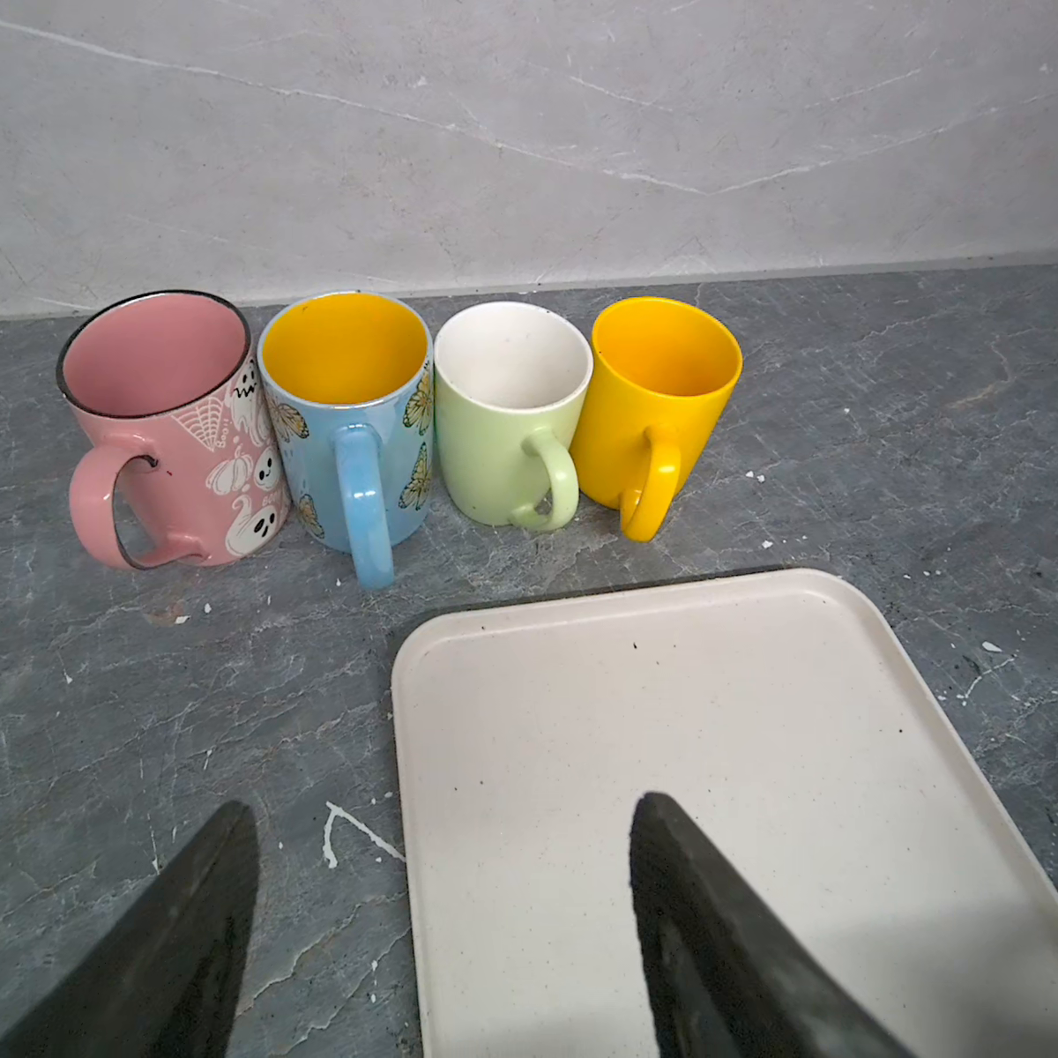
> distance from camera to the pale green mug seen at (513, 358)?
Estimated at 34 centimeters.
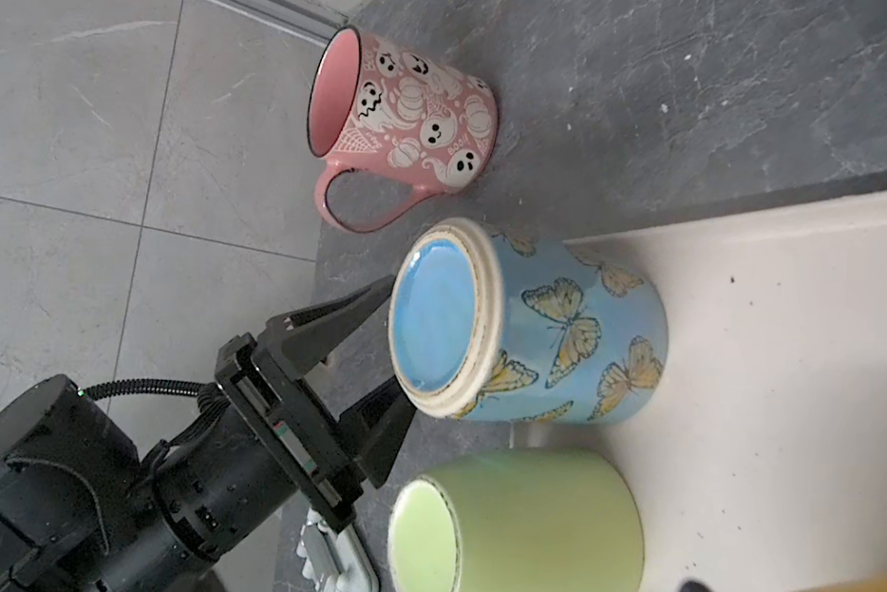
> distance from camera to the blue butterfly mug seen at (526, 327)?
Estimated at 26 centimeters.
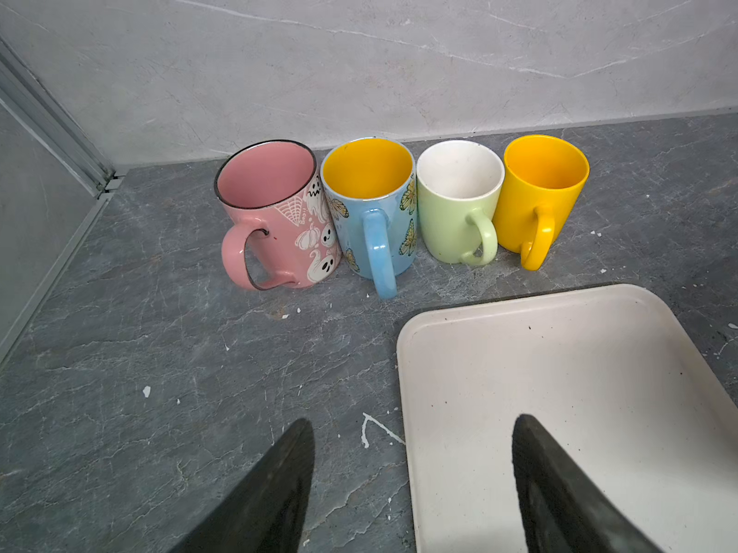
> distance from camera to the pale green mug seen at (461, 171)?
Estimated at 33 centimeters.
